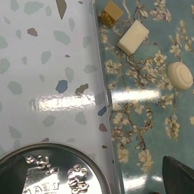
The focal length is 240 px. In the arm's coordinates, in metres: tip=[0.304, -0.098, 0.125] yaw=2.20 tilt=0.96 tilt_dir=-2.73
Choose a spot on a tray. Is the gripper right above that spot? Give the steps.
Tray: pixel (150, 114)
Spot straight below the gripper: (67, 153)
Offset right in the image ≈ 0.100 m
Offset up in the image ≈ 0.046 m
Image right, in the arm's axes = (cos(yaw), sin(yaw)) = (cos(2.20), sin(2.20)) = (-0.589, 0.808)
Image up, in the arm's axes = (-sin(yaw), cos(yaw)) = (-0.808, -0.589)
Move = offset right × image right + offset up × image up = 0.100 × (-0.589, 0.808) + 0.046 × (-0.808, -0.589) = (-0.096, 0.054) m
New position = tip + move = (0.304, -0.098) + (-0.096, 0.054) = (0.208, -0.044) m
Length of the move = √((-0.096)² + 0.054²) = 0.110 m
Lined up (within 0.02 m)? 0.110 ≥ 0.02, so no
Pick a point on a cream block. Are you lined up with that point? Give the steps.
Cream block: pixel (133, 37)
Spot straight below the gripper: (67, 153)
Offset right in the image ≈ 0.069 m
Offset up in the image ≈ 0.129 m
Image right, in the arm's axes = (cos(yaw), sin(yaw)) = (cos(2.20), sin(2.20)) = (-0.589, 0.808)
Image up, in the arm's axes = (-sin(yaw), cos(yaw)) = (-0.808, -0.589)
Move = offset right × image right + offset up × image up = 0.069 × (-0.589, 0.808) + 0.129 × (-0.808, -0.589) = (-0.145, -0.020) m
New position = tip + move = (0.304, -0.098) + (-0.145, -0.020) = (0.159, -0.118) m
Length of the move = √((-0.145)² + (-0.020)²) = 0.146 m
Lined up (within 0.02 m)? 0.146 ≥ 0.02, so no
